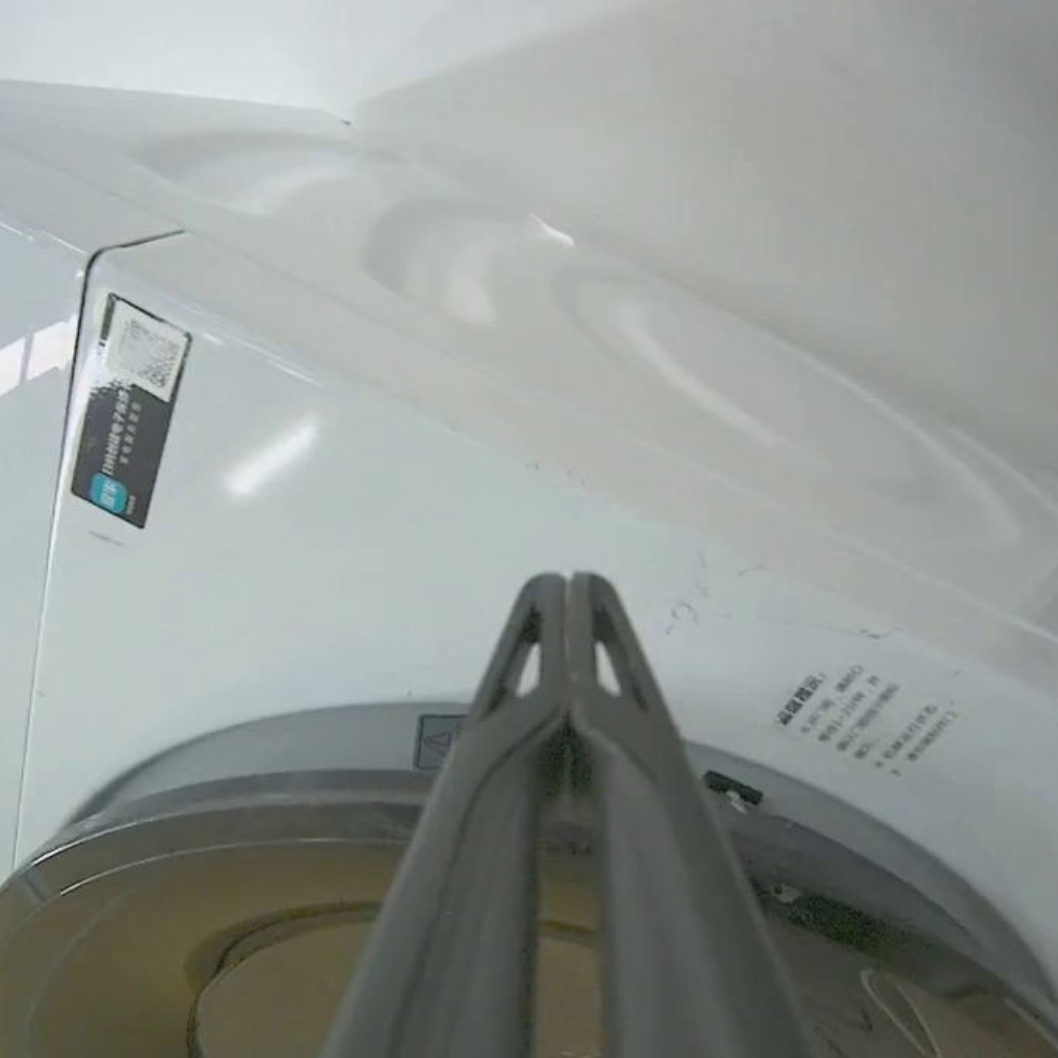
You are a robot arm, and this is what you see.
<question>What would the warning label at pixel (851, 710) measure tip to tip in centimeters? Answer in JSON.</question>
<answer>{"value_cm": 4.7}</answer>
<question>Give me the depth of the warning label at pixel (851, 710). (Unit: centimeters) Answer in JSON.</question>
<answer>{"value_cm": 22.9}</answer>
